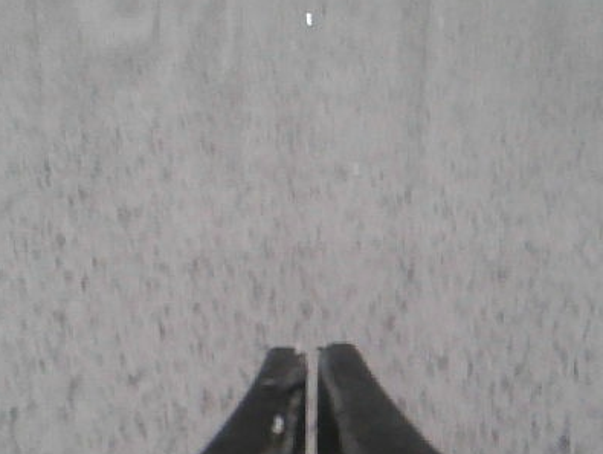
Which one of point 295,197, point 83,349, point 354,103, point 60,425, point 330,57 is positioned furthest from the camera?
point 330,57

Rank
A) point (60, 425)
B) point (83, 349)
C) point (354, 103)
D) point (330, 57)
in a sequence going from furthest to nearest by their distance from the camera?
point (330, 57), point (354, 103), point (83, 349), point (60, 425)

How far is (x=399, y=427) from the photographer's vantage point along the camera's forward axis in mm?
87

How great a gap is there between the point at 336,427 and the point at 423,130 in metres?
0.24

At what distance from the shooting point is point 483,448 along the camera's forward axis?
0.573 feet

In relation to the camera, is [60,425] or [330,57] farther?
[330,57]

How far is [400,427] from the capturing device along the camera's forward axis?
0.286 ft

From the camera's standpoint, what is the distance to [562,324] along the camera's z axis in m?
0.21

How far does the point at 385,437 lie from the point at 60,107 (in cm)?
26.4

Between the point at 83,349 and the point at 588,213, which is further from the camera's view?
the point at 588,213

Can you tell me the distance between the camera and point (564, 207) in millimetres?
266

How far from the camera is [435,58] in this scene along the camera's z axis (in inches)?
15.05

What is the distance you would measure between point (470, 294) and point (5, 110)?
7.96 inches

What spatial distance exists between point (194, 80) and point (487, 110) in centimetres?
13.3

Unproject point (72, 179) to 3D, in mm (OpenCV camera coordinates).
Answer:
(-80, -17, 266)

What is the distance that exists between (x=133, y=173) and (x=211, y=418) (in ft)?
0.39

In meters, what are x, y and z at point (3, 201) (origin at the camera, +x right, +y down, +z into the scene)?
(-0.099, -0.009, 0.252)

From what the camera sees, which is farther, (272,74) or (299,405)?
(272,74)

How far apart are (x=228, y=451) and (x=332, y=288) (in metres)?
0.14

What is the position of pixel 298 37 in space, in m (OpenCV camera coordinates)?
(-0.002, -0.101, 0.399)

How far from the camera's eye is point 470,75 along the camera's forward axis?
36.7cm

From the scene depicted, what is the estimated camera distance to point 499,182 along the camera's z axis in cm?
27.9

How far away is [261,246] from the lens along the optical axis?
23.7cm
